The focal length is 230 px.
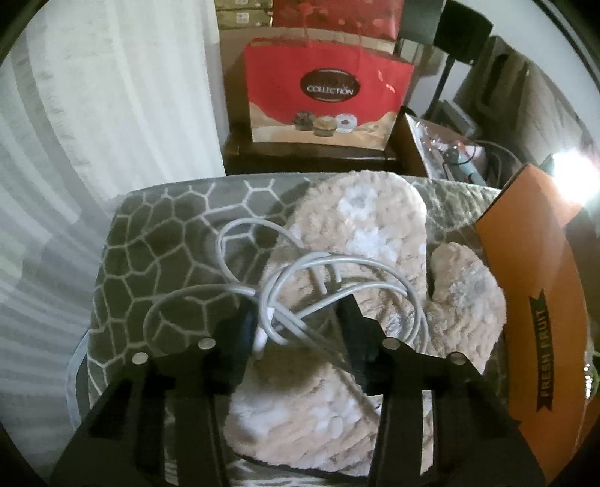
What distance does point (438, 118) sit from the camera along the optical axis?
76.9 centimetres

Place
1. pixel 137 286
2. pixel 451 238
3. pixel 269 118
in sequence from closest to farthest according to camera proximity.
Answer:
pixel 137 286
pixel 451 238
pixel 269 118

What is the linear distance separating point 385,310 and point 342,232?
0.173 ft

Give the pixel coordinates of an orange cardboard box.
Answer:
(540, 285)

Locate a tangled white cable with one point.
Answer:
(300,285)

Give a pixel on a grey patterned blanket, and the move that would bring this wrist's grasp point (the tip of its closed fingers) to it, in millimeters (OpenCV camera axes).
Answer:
[150,240], offset (-121, -36, 32)

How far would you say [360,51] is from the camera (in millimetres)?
305

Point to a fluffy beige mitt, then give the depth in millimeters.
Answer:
[356,240], 134 millimeters

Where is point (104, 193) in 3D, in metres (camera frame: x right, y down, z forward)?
(-0.199, -0.050, 0.173)

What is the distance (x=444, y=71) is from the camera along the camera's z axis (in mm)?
534

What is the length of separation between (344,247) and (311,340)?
5.6 centimetres

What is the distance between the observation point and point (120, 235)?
163 millimetres

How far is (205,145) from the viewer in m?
0.340

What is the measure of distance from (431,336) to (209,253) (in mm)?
159

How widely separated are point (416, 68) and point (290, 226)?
0.972m

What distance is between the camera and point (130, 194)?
18.6 cm

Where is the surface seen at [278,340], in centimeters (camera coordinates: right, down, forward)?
(-0.9, 4.7, 10.4)

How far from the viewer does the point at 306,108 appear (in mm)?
421

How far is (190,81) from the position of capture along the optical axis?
235 mm

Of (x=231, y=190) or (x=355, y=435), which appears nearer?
(x=355, y=435)

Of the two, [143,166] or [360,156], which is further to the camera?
[360,156]
